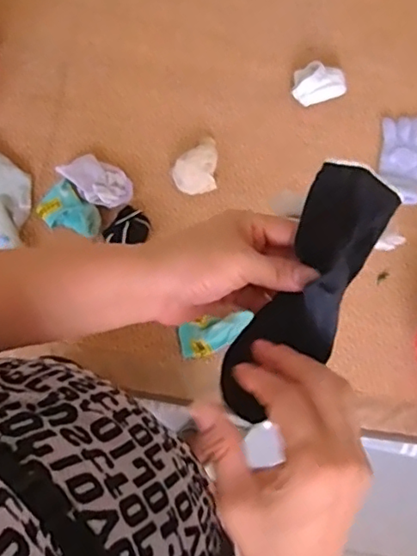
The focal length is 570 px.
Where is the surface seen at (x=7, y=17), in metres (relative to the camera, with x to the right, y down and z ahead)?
(-0.344, -0.447, 0.942)

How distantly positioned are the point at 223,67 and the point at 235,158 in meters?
0.18

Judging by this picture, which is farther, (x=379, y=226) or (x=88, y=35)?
(x=88, y=35)

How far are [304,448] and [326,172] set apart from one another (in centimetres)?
17.9

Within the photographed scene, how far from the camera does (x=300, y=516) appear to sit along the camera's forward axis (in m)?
0.32

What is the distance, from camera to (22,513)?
284 millimetres

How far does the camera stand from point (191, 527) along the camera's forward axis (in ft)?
1.40

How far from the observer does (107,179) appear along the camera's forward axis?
2.788 feet

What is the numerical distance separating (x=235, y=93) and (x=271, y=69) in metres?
0.08

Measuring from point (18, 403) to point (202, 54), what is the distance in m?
0.74

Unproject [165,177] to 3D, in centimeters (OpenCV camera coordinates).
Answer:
(-6.7, -16.0, 88.3)

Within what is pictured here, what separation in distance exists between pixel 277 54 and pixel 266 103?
102mm

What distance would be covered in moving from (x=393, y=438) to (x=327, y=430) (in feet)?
1.80

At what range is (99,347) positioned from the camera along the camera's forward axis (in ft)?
2.83

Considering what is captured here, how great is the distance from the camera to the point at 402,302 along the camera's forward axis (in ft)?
2.81

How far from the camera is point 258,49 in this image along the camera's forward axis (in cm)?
93.3

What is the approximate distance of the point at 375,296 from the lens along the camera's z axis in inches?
33.76

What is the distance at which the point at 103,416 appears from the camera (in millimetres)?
424

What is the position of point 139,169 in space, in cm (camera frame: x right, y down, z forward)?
(-10.8, -17.3, 88.8)
